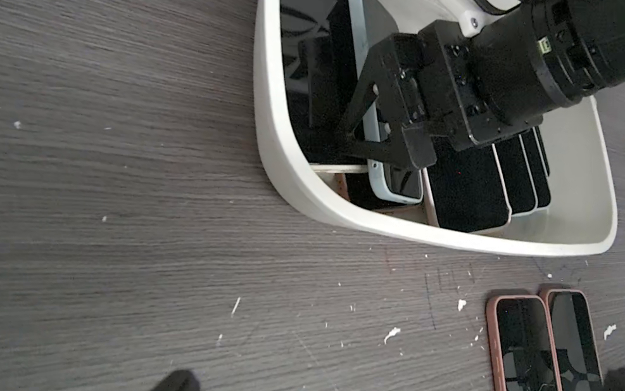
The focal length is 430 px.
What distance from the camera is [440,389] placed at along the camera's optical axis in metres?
0.309

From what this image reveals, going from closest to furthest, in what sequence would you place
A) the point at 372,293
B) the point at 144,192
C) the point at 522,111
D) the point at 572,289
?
the point at 522,111, the point at 144,192, the point at 372,293, the point at 572,289

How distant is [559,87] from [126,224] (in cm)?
23.0

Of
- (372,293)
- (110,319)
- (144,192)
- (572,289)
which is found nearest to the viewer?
(110,319)

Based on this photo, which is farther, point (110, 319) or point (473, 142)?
point (110, 319)

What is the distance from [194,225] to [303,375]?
105 mm

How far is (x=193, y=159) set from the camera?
0.270 m

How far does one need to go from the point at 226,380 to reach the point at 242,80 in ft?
0.568

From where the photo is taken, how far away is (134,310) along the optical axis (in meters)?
0.239

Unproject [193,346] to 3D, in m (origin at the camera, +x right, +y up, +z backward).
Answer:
(-0.059, -0.073, -0.246)

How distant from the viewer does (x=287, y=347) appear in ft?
0.877

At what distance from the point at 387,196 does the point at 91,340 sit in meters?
0.179

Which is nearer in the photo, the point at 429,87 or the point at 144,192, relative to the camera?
the point at 429,87

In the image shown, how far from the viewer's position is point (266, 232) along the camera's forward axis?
0.279 m

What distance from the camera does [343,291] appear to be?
0.962ft

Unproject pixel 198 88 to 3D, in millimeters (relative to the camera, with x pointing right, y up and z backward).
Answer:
(-69, 65, -282)

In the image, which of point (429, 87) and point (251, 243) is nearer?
point (429, 87)

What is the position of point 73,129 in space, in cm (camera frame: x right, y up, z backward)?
(-12.0, 3.4, -24.6)

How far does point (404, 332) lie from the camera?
0.307 meters

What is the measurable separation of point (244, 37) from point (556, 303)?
0.358 metres

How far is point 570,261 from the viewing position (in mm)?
426

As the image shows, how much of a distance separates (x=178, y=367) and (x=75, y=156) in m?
0.114

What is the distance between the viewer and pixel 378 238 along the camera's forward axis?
0.317 meters
